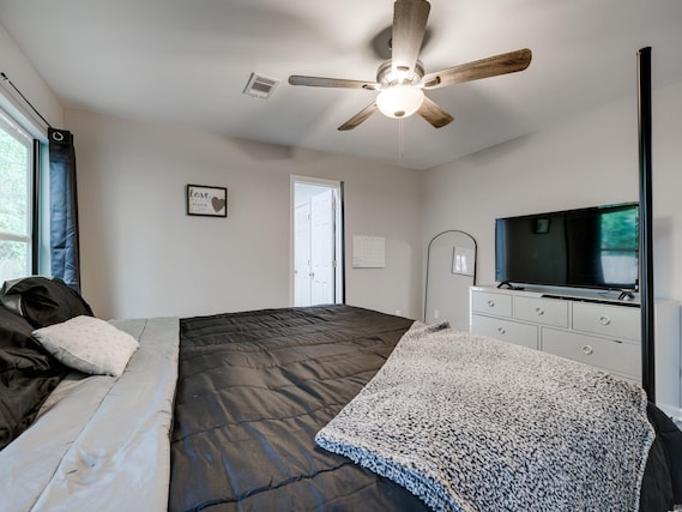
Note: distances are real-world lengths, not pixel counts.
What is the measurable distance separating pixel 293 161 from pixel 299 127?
0.61 meters

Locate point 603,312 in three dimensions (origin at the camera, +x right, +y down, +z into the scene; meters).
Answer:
(1.93, 0.42, 2.42)

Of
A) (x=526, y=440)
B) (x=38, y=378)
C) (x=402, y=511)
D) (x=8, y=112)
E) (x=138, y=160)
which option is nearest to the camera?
(x=402, y=511)

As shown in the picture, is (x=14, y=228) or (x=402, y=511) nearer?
(x=402, y=511)

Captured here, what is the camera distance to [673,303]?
2315 mm

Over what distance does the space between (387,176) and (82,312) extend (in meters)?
3.68

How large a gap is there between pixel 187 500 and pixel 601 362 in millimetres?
2927

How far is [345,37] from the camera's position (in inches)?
70.6

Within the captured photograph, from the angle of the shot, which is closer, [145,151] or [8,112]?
[8,112]

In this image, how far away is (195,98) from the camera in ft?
8.13

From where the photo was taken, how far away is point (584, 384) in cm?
106

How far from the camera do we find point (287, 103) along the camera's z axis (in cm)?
259

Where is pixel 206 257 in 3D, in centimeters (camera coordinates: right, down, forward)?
(-138, 1, 317)

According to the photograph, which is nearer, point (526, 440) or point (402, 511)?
point (402, 511)

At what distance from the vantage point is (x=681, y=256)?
2.38 m

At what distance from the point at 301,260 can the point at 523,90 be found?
3.52 meters

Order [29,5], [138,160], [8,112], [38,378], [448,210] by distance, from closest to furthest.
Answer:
[38,378], [29,5], [8,112], [138,160], [448,210]

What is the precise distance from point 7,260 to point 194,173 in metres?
1.59

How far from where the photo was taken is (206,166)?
3158 mm

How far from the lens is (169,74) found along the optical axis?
215cm

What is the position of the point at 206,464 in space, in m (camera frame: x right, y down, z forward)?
(-0.29, 0.44, 0.66)

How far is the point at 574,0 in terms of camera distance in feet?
5.28

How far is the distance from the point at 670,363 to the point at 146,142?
14.9ft
